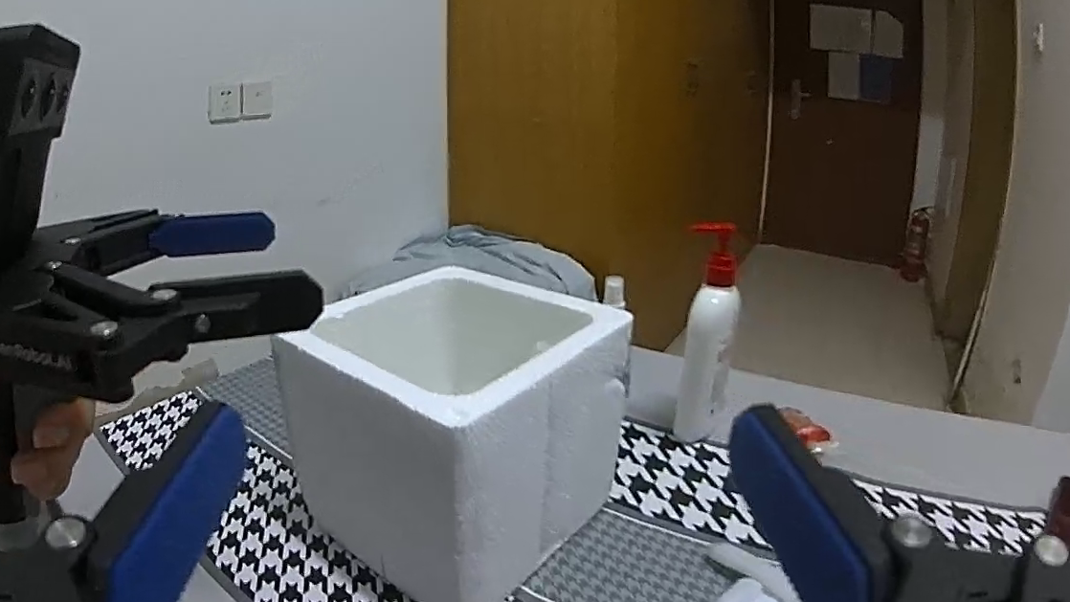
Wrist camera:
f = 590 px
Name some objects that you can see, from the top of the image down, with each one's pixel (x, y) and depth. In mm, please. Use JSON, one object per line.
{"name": "blue white cloth", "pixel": [471, 247], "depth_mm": 1816}
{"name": "fire extinguisher", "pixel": [912, 267], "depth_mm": 2929}
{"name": "white pump bottle", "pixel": [712, 323], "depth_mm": 465}

